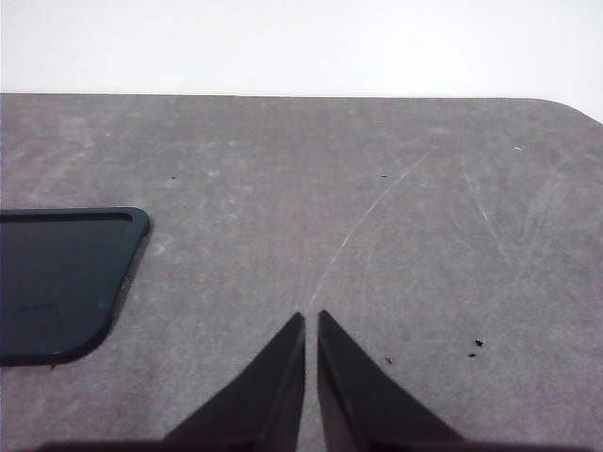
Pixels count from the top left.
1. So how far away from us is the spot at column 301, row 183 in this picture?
44.9 cm
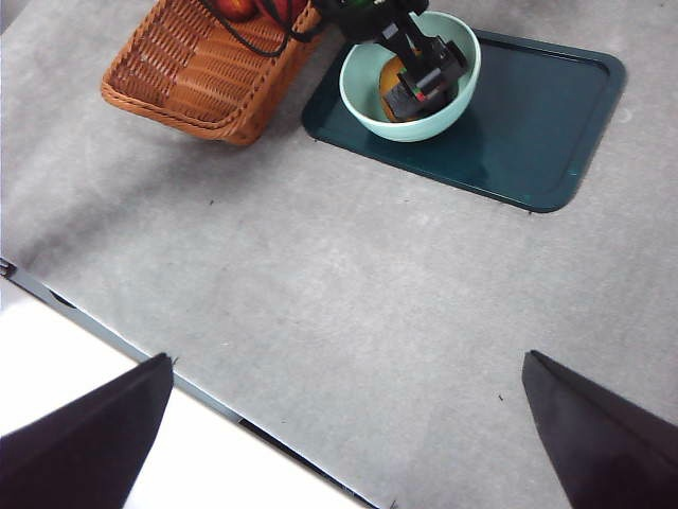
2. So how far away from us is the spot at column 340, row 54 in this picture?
51.1 cm
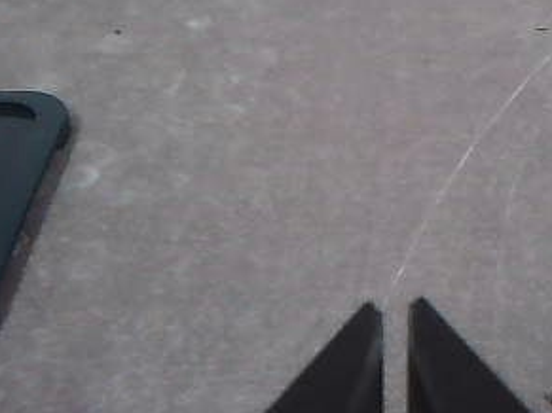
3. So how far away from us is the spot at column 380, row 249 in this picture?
31.4 cm
